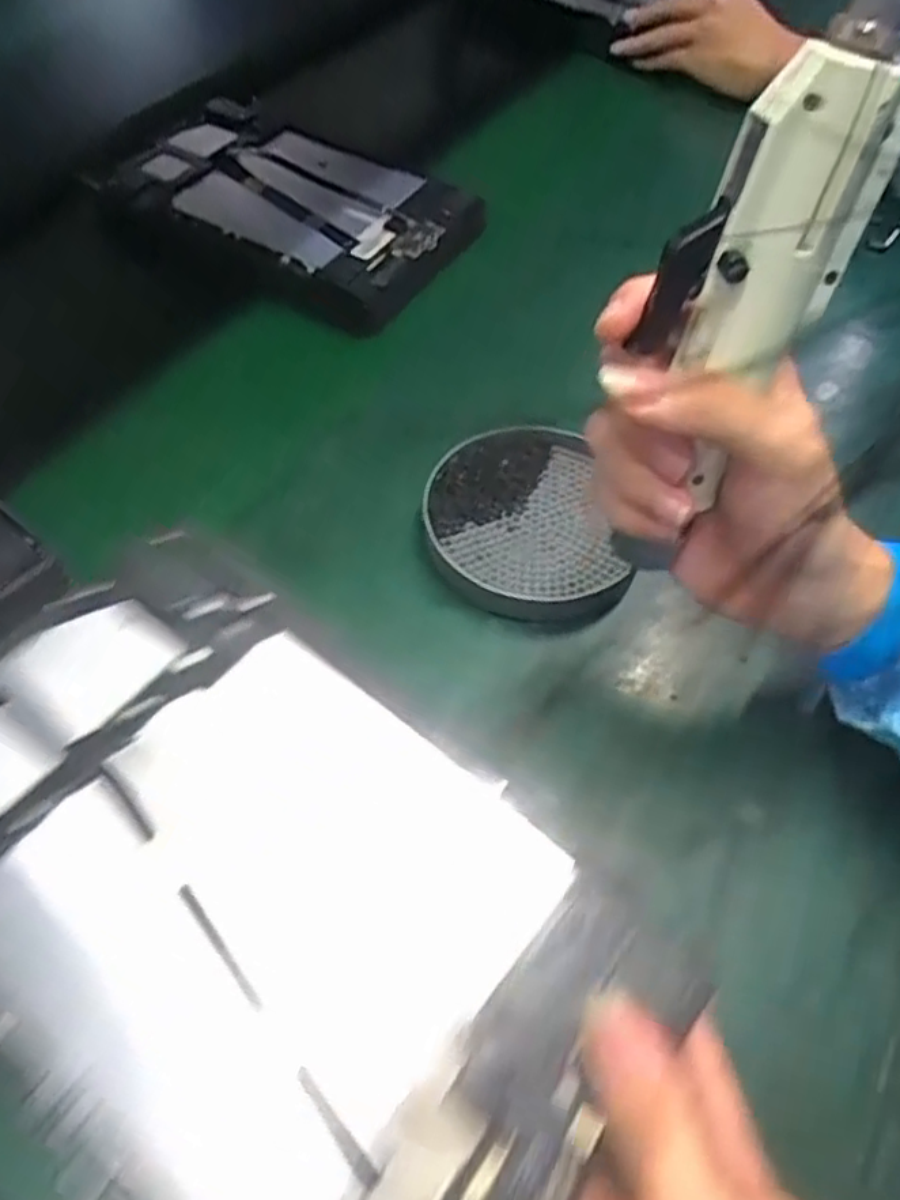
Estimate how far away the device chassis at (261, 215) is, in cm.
64.5
